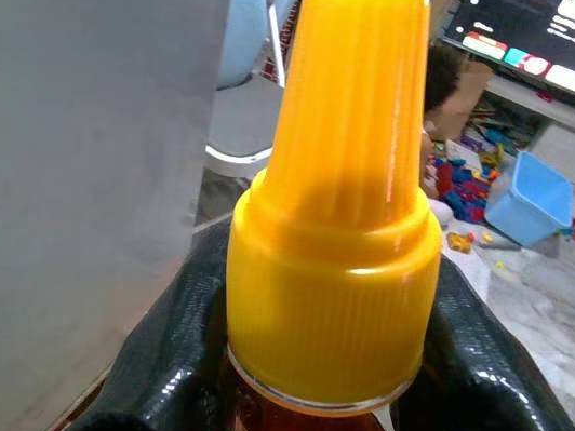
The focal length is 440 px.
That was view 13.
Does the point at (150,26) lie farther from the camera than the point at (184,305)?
yes

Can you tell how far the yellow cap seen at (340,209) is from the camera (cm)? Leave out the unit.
5.6

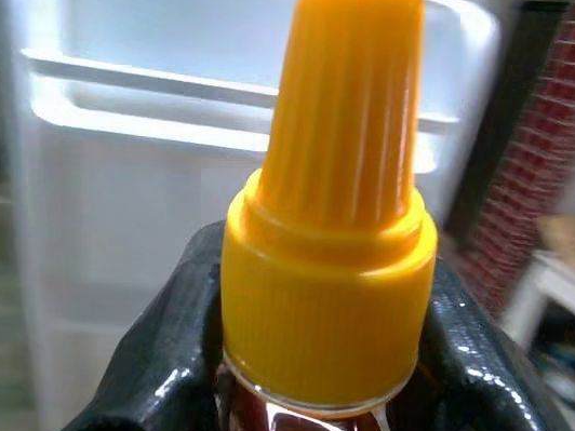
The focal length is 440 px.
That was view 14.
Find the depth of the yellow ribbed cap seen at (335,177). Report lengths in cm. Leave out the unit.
5.5

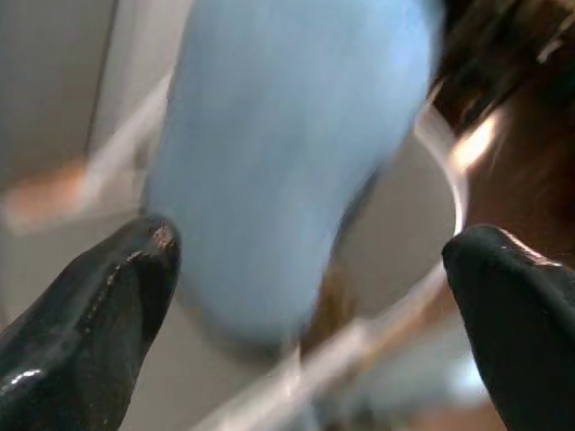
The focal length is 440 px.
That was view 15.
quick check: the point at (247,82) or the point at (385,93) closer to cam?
point at (385,93)

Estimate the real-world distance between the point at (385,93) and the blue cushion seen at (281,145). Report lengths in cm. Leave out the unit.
10.6

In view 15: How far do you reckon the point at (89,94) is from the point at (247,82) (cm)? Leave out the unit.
52.4

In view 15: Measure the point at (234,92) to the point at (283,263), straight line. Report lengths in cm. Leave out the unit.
18.2

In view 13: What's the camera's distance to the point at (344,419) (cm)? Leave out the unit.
6.4

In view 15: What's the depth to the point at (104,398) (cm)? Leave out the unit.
6.7

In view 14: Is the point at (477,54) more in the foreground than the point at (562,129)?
yes

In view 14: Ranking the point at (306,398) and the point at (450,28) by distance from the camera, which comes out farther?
point at (450,28)

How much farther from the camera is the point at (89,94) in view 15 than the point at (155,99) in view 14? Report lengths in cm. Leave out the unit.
46.2

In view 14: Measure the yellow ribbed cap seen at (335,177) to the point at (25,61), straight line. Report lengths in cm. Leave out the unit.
34.7

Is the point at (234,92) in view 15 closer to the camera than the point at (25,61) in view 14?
no

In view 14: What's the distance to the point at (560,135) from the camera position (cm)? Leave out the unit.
88.2

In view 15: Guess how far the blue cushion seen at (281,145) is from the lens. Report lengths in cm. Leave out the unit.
41.1

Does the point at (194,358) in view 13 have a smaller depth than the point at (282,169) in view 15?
yes

